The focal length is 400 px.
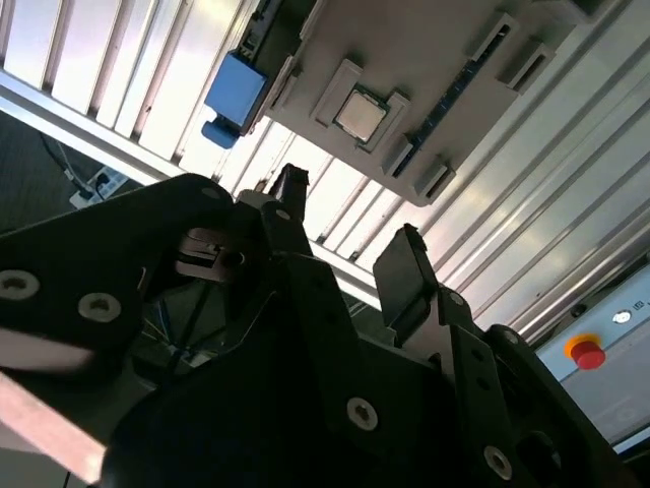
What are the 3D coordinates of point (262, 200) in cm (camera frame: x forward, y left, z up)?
(12.3, 1.9, 1.2)

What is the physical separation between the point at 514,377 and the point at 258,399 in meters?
0.081

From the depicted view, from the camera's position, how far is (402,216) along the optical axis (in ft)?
1.300

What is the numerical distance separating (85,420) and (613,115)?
1.378 ft

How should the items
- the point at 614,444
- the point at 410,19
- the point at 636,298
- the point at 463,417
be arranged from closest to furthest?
1. the point at 463,417
2. the point at 410,19
3. the point at 636,298
4. the point at 614,444

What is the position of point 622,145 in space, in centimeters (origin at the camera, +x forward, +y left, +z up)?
(35.2, -26.4, 8.4)

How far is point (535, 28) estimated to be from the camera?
30.2cm

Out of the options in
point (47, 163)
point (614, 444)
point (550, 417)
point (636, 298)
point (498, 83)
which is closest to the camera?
point (550, 417)

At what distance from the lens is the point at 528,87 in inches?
11.96

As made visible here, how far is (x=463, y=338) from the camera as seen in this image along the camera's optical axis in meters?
0.102

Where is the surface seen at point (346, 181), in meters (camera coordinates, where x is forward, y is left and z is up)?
(0.380, -0.022, 0.056)

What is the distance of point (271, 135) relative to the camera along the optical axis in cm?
36.0

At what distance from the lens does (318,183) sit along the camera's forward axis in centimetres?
38.3

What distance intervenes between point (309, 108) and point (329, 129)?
0.025m

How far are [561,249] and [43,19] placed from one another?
0.511 m

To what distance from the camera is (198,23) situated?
12.44 inches

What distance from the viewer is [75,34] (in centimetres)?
32.3

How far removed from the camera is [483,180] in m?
0.374

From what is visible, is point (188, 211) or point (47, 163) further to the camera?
point (47, 163)

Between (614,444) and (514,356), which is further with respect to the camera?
(614,444)

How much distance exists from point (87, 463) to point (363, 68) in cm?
31.7

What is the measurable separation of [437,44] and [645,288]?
1.006 ft

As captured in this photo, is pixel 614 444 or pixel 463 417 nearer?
pixel 463 417
